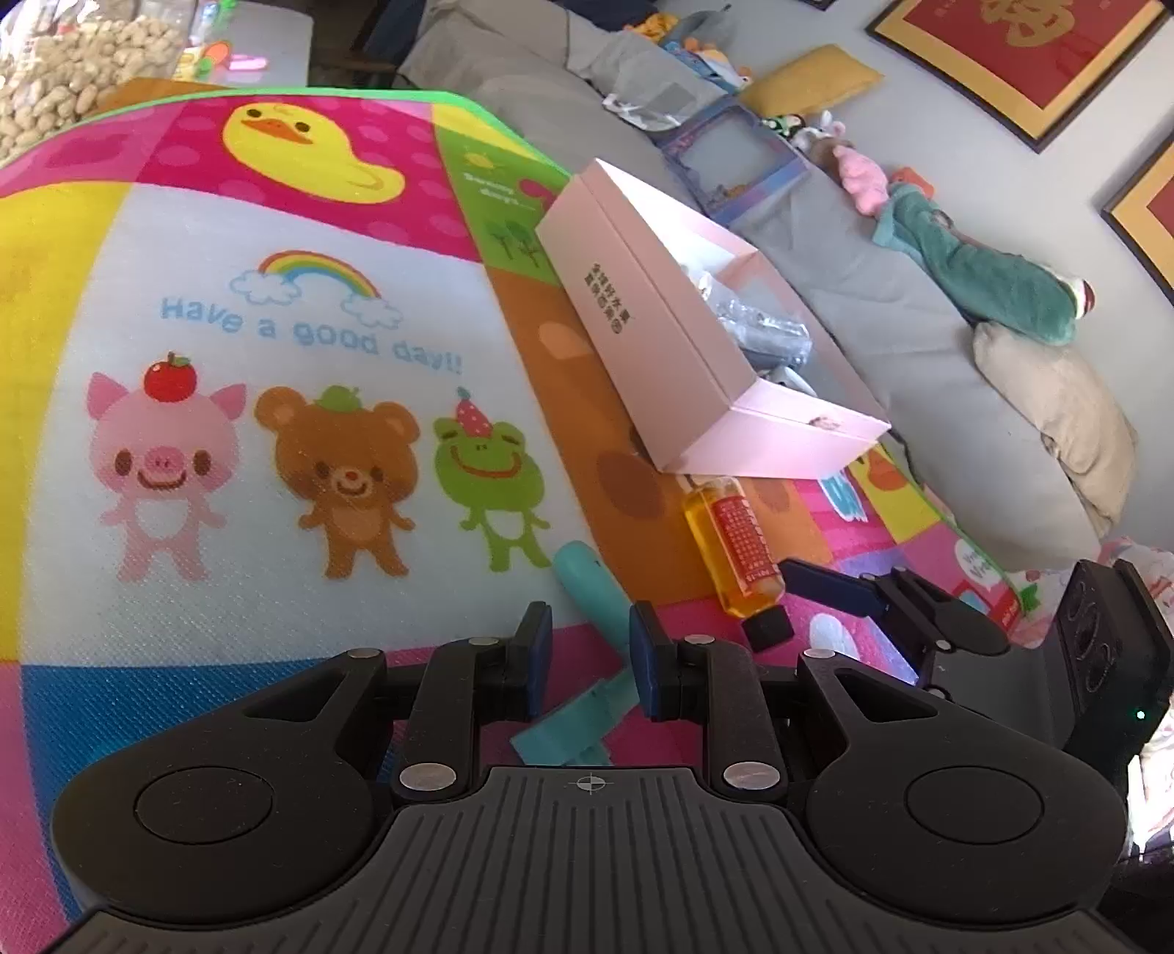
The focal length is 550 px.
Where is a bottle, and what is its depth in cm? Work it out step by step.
Pixel: (719, 514)
Opposite edges: (710, 575), (769, 552)
Size in pixels = √((769 − 710)² + (575 − 552)²) = 63 px
Physical size ≈ 2.8 cm
Distance = focal length × physical size ÷ size in pixels = 550 × 2.8 ÷ 63 = 24.4 cm
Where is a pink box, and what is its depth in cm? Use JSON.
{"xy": [703, 412], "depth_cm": 24.4}
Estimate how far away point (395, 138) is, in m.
0.320
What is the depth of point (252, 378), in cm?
15.5
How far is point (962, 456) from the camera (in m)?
0.870
